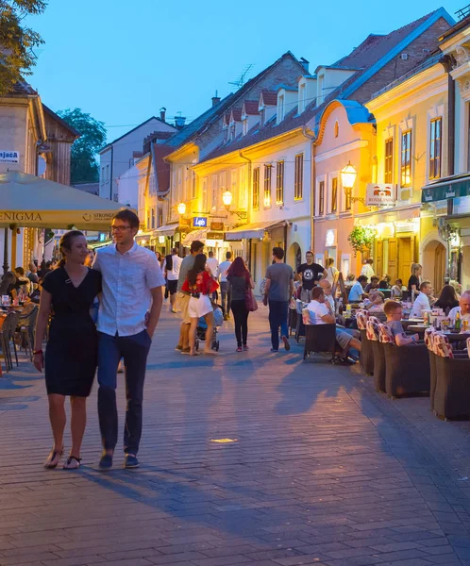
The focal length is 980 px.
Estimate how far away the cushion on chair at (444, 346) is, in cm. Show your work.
Opposite edges: (442, 333), (442, 357)
Actual span ≈ 22.6 cm
Span in the image = 357 − 333 = 24 px
Depth = focal length × actual span ÷ span in the image = 980 × 22.6 ÷ 24 = 922.8 cm
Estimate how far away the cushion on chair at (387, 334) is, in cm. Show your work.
Opposite edges: (384, 324), (384, 343)
Actual span ≈ 21.4 cm
Span in the image = 343 − 324 = 19 px
Depth = focal length × actual span ÷ span in the image = 980 × 21.4 ÷ 19 = 1103.8 cm
